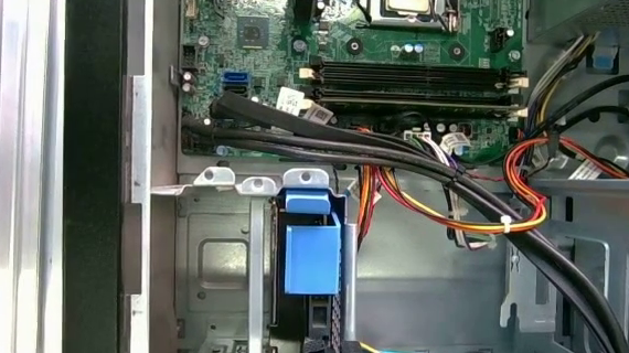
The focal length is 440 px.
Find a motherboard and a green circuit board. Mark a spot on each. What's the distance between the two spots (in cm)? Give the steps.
Motherboard: at (381, 23), depth ≈ 30.8 cm
Green circuit board: at (216, 43), depth ≈ 30.3 cm
Difference in the image plane ≈ 11.6 cm
Depth difference = 30.8 − 30.3 = 0.5 cm
Total distance = √(difference in the image plane² + depth difference²) = √(11.6² + 0.5²) = 11.6 cm
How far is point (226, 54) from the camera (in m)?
0.30
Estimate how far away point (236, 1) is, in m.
0.30
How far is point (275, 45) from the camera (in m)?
0.31
